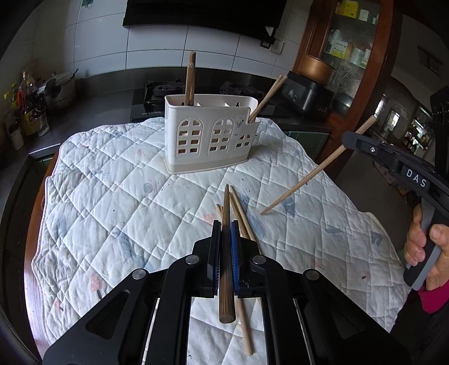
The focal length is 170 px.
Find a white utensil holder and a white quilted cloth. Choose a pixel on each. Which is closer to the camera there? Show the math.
White utensil holder: at (211, 134), depth: about 30.6 cm
White quilted cloth: at (117, 214), depth: about 24.2 cm
Comparison: 24.2 < 30.6
Closer: white quilted cloth
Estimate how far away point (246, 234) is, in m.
0.27
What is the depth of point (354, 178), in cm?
168.2
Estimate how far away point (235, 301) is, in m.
0.19
